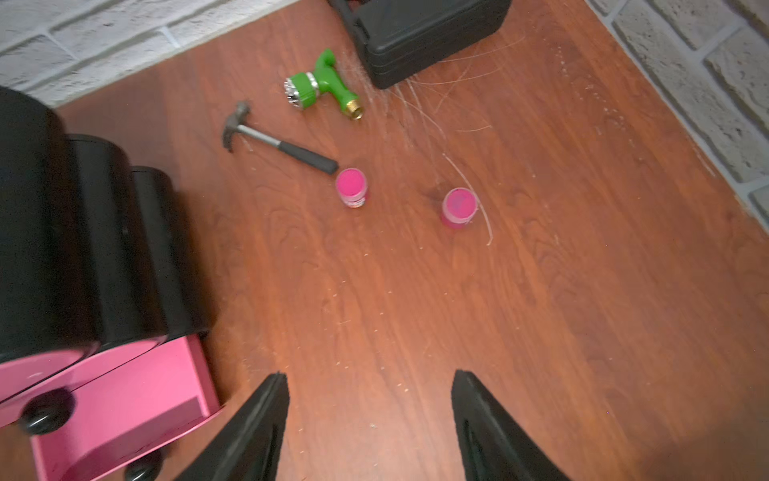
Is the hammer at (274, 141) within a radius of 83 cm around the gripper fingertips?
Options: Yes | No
Yes
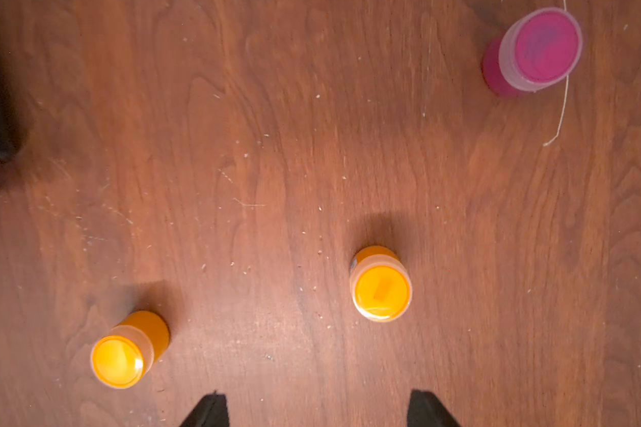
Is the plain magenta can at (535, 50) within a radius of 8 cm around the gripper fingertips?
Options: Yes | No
No
